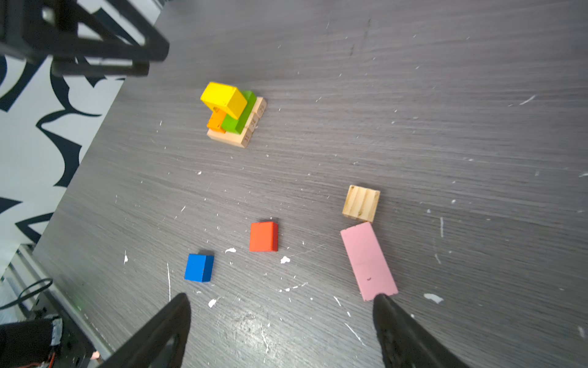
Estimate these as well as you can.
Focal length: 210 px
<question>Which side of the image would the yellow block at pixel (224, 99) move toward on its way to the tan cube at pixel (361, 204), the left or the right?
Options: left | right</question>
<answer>right</answer>
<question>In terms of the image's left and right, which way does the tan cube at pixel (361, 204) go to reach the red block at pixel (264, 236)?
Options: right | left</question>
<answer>left</answer>
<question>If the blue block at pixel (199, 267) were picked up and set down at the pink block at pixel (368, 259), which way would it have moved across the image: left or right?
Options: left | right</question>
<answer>right</answer>
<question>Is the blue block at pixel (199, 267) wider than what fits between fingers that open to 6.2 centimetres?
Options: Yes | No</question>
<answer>No</answer>
